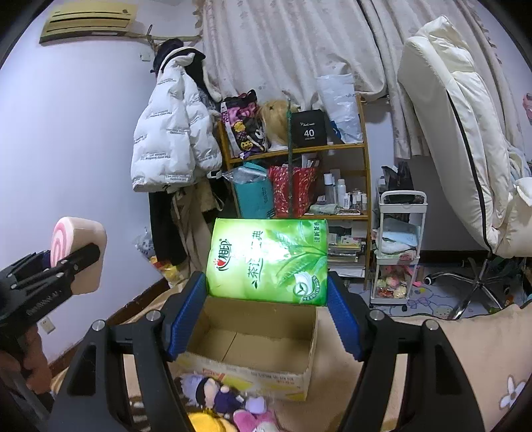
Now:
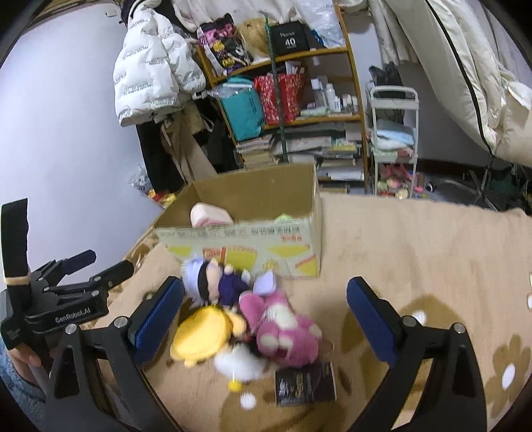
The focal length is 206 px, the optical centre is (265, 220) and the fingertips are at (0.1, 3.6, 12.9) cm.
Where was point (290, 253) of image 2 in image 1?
[282, 388]
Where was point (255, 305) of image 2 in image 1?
[247, 421]
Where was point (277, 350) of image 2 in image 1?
out of view
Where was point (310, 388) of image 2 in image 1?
out of view
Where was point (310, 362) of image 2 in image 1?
out of view
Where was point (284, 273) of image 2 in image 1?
[274, 397]
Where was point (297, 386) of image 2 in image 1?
out of view
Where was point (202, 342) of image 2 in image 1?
out of view
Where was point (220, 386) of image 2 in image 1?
out of view
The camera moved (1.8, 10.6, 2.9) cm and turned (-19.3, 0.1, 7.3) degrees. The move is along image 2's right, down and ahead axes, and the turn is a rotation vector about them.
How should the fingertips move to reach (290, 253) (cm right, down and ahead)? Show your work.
Same point in image 1: (282, 388)
Lens distortion: too large to triangulate
Depth ≈ 25.1 cm
Right of the camera ≈ 3.2 cm
Down from the camera ≈ 4.1 cm
From the fingertips = (right, down, depth) − fingertips = (3.2, 4.1, 25.1) − (0.1, 3.6, 12.9) = (3.1, 0.5, 12.2) cm
Would closing now pinch that exact spot? no
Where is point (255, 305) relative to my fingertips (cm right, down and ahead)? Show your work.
Same point in image 1: (247, 421)
Lens distortion: too large to triangulate
Depth ≈ 23.4 cm
Right of the camera ≈ -1.1 cm
Down from the camera ≈ 10.4 cm
From the fingertips = (right, down, depth) − fingertips = (-1.1, 10.4, 23.4) − (0.1, 3.6, 12.9) = (-1.2, 6.8, 10.5) cm
Would closing now pinch that exact spot? no
